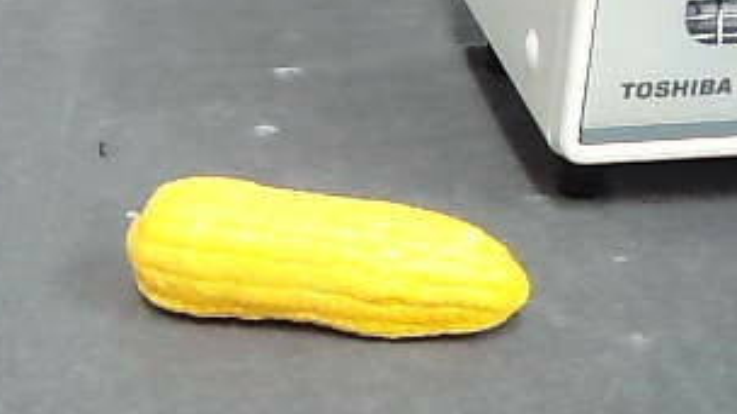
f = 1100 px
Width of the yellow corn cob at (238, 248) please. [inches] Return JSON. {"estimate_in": 1.7}
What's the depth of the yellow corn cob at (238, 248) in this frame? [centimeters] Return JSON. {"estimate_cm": 35.6}
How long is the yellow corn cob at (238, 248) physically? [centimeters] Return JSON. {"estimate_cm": 13.4}
